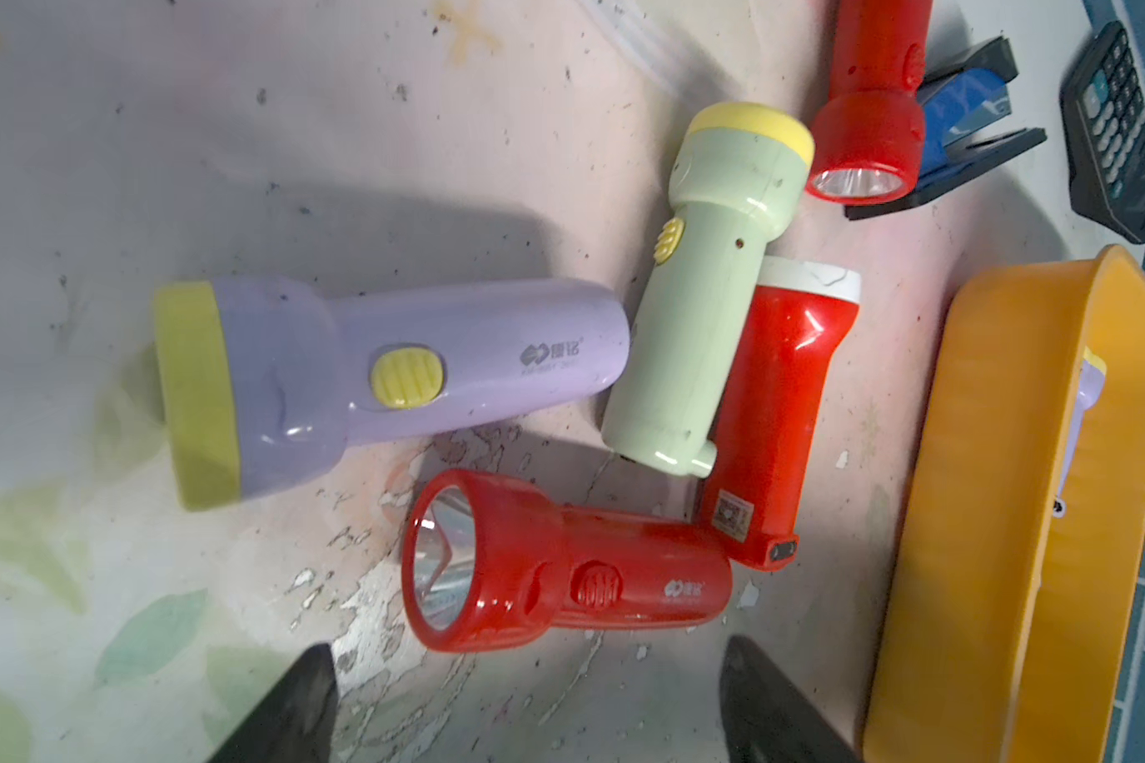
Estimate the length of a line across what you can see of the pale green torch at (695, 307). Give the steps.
True span ≈ 12.0 cm
Edges: (644, 463), (762, 106)
Span in the image = sqrt((762 - 644)^2 + (463 - 106)^2) = 376 px
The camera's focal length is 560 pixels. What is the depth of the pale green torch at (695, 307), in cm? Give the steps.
Depth = focal length * true span / span in the image = 560 * 12.0 / 376 = 17.9 cm
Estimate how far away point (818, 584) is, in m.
0.31
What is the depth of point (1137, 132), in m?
0.48
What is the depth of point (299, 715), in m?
0.08
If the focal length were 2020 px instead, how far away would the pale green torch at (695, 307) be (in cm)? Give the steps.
Depth = focal length * true span / span in the image = 2020 * 12.0 / 376 = 64.5 cm
